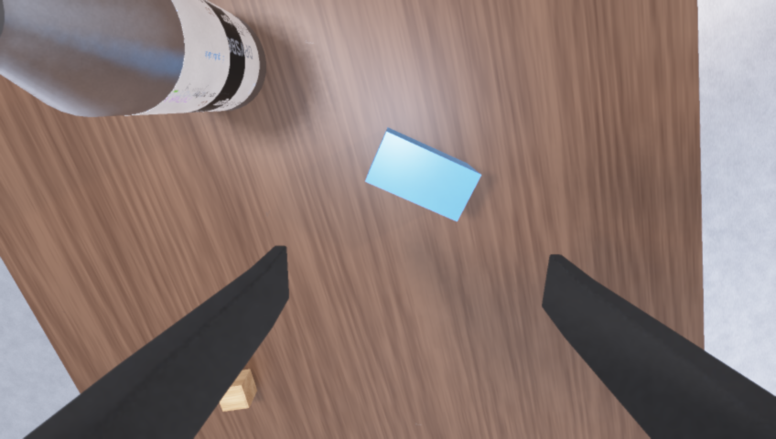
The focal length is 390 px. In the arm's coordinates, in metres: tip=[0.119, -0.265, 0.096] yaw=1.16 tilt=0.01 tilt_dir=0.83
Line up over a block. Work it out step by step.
Block: pixel (422, 175)
Where the gripper would land: (404, 193)
Gap right in the picture ≈ 0.008 m
Gap up in the picture ≈ 0.023 m
Picture right, in the arm's axes = (cos(yaw), sin(yaw)) = (cos(1.16), sin(1.16)) = (0.399, 0.917)
Picture up, in the arm's axes = (-sin(yaw), cos(yaw)) = (-0.917, 0.399)
Move = gap right × picture right + gap up × picture up = 0.008 × (0.399, 0.917) + 0.023 × (-0.917, 0.399) = (-0.018, 0.017) m
New position = tip + move = (0.119, -0.265) + (-0.018, 0.017) = (0.101, -0.248) m
Length of the move = √((-0.018)² + 0.017²) = 0.025 m
Lined up before moving (within 0.02 m)? 0.025 ≥ 0.02, so no
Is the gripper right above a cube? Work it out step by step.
Cube: pixel (240, 392)
Where the gripper would land: (404, 193)
Gap right in the picture ≈ -0.130 m
Gap up in the picture ≈ -0.166 m
Picture right, in the arm's axes = (cos(yaw), sin(yaw)) = (cos(1.16), sin(1.16)) = (0.399, 0.917)
Picture up, in the arm's axes = (-sin(yaw), cos(yaw)) = (-0.917, 0.399)
Move = gap right × picture right + gap up × picture up = -0.130 × (0.399, 0.917) + (-0.166) × (-0.917, 0.399) = (0.100, -0.185) m
New position = tip + move = (0.119, -0.265) + (0.100, -0.185) = (0.219, -0.450) m
Length of the move = √(0.100² + (-0.185)²) = 0.210 m
Lined up (within 0.02 m)? 0.210 ≥ 0.02, so no
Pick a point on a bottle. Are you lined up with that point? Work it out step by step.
Bottle: pixel (130, 56)
Where the gripper would land: (404, 193)
Gap right in the picture ≈ -0.105 m
Gap up in the picture ≈ 0.079 m
Picture right, in the arm's axes = (cos(yaw), sin(yaw)) = (cos(1.16), sin(1.16)) = (0.399, 0.917)
Picture up, in the arm's axes = (-sin(yaw), cos(yaw)) = (-0.917, 0.399)
Move = gap right × picture right + gap up × picture up = -0.105 × (0.399, 0.917) + 0.079 × (-0.917, 0.399) = (-0.114, -0.065) m
New position = tip + move = (0.119, -0.265) + (-0.114, -0.065) = (0.005, -0.330) m
Length of the move = √((-0.114)² + (-0.065)²) = 0.131 m
Lined up (within 0.02 m)? 0.131 ≥ 0.02, so no
